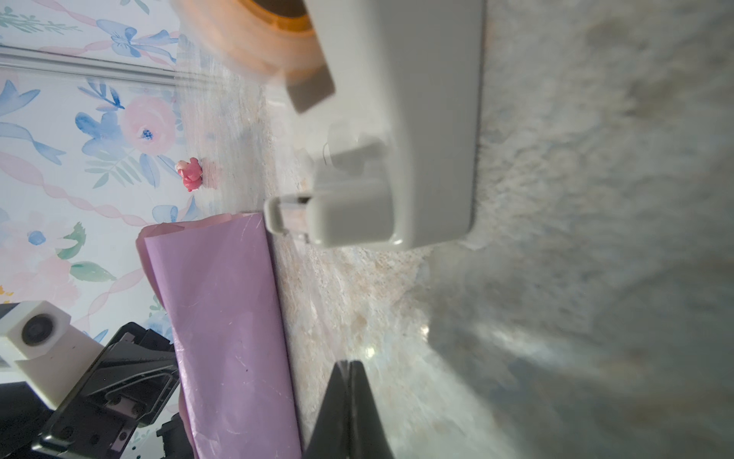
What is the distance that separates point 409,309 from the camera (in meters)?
0.10

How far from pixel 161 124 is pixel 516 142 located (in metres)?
0.90

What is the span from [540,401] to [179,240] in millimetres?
196

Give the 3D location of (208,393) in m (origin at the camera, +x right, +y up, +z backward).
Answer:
(-0.104, -0.114, -0.192)

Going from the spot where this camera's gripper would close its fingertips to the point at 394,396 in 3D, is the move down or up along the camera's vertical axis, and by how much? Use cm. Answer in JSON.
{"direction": "down", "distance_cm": 2.0}

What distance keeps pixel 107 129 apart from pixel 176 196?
0.21 meters

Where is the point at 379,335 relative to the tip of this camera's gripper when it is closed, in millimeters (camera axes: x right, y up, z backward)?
(15, 5, -24)

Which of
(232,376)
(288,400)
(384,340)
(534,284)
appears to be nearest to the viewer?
(534,284)

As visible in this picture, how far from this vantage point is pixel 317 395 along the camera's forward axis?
191 mm

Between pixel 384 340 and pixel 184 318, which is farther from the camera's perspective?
pixel 184 318

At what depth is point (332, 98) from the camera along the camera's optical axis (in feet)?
0.21

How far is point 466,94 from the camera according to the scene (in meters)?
0.06

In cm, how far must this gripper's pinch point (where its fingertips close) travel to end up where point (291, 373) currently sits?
16.4

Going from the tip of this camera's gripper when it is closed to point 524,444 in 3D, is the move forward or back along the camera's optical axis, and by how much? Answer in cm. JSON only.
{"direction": "back", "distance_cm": 2.3}

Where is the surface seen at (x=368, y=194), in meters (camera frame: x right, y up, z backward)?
(0.004, 0.007, -0.059)

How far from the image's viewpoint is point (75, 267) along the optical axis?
636 millimetres

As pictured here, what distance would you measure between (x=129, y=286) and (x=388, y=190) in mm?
893

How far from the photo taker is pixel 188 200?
2.522 ft

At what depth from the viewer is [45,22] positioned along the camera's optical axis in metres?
0.48

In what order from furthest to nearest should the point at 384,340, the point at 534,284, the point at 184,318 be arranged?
the point at 184,318
the point at 384,340
the point at 534,284

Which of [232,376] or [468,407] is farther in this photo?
[232,376]

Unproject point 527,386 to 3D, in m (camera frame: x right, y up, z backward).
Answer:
(0.047, -0.039, -0.068)

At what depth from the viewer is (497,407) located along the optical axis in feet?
0.25

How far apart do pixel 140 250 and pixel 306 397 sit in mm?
162

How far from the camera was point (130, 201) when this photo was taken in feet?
2.27

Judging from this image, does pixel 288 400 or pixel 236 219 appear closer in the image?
pixel 236 219

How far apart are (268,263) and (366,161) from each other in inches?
6.86
